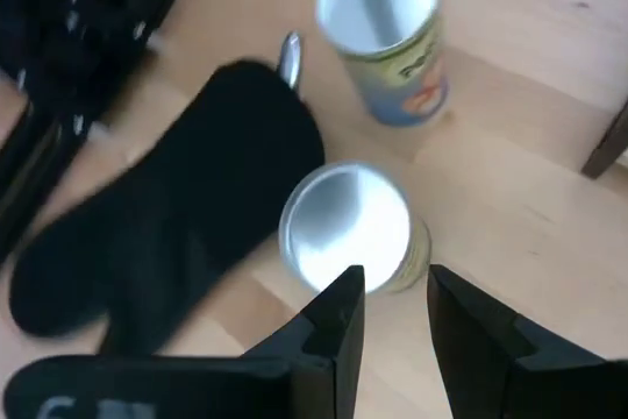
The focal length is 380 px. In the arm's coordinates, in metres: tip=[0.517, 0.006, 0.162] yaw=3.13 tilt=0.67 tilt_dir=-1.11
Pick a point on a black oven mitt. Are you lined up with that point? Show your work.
Black oven mitt: at (158, 233)
Spot straight below the gripper: (455, 293)
Error right in the image ≈ -0.235 m
Error up in the image ≈ 0.051 m
Image right, in the arm's axes = (cos(yaw), sin(yaw)) = (cos(3.13), sin(3.13)) = (-1.000, 0.012)
Image up, in the arm's axes = (-sin(yaw), cos(yaw)) = (-0.012, -1.000)
Move = error right * image right + error up * image up = -0.235 * (-1.000, 0.012) + 0.051 * (-0.012, -1.000) = (0.234, -0.054) m
Goal = tip + move = (0.517, 0.006) + (0.234, -0.054) = (0.751, -0.048) m
Distance to move = sqrt(0.234^2 + (-0.054)^2) = 0.240 m
Lined up (within 0.02 m)? 0.240 >= 0.02, so no
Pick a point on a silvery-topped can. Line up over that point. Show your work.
Silvery-topped can: at (345, 227)
Spot straight below the gripper: (455, 293)
Error right in the image ≈ -0.037 m
Error up in the image ≈ 0.029 m
Image right, in the arm's axes = (cos(yaw), sin(yaw)) = (cos(3.13), sin(3.13)) = (-1.000, 0.012)
Image up, in the arm's axes = (-sin(yaw), cos(yaw)) = (-0.012, -1.000)
Move = error right * image right + error up * image up = -0.037 * (-1.000, 0.012) + 0.029 * (-0.012, -1.000) = (0.037, -0.029) m
Goal = tip + move = (0.517, 0.006) + (0.037, -0.029) = (0.554, -0.023) m
Distance to move = sqrt(0.037^2 + (-0.029)^2) = 0.047 m
Lined up before the move (within 0.02 m)? 0.047 >= 0.02, so no
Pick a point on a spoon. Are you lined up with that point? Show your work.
Spoon: at (288, 52)
Spot straight below the gripper: (455, 293)
Error right in the image ≈ -0.125 m
Error up in the image ≈ 0.205 m
Image right, in the arm's axes = (cos(yaw), sin(yaw)) = (cos(3.13), sin(3.13)) = (-1.000, 0.012)
Image up, in the arm's axes = (-sin(yaw), cos(yaw)) = (-0.012, -1.000)
Move = error right * image right + error up * image up = -0.125 * (-1.000, 0.012) + 0.205 * (-0.012, -1.000) = (0.123, -0.206) m
Goal = tip + move = (0.517, 0.006) + (0.123, -0.206) = (0.640, -0.200) m
Distance to move = sqrt(0.123^2 + (-0.206)^2) = 0.240 m
Lined up (within 0.02 m)? 0.240 >= 0.02, so no
